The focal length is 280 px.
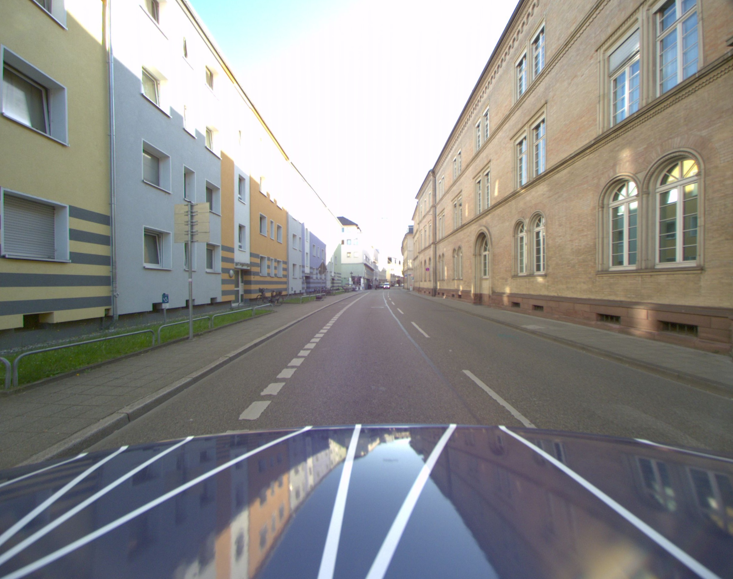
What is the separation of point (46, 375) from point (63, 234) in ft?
13.0

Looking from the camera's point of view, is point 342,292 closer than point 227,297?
No

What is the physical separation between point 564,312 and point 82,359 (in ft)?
44.8

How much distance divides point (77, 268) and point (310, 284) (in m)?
24.6

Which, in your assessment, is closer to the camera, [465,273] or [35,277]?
[35,277]

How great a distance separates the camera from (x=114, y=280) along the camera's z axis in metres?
7.68

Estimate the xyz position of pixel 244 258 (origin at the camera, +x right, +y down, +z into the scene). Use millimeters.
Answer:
(-7050, -1775, 15866)

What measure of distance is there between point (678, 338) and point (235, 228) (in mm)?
16998

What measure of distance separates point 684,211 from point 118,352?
13047 mm

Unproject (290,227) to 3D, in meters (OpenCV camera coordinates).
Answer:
(-6.79, -5.53, 24.58)

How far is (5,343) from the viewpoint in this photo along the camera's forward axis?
17.8ft

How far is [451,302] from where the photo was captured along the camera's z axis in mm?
21728

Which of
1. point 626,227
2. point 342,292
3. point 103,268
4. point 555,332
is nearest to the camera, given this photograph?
point 103,268

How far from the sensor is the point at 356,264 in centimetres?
6612

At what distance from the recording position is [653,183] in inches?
287

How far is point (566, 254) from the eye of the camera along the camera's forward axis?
10.4 metres

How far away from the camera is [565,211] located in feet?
34.1

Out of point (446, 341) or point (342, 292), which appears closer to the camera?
point (446, 341)

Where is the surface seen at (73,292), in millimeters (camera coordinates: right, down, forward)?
(-7147, 69, 6619)

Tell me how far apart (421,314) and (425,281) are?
879 inches

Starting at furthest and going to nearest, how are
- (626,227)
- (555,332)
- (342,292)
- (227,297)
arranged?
(342,292) > (227,297) > (555,332) > (626,227)

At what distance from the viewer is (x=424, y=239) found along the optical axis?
3698 centimetres

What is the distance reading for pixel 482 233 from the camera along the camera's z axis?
18.1 m
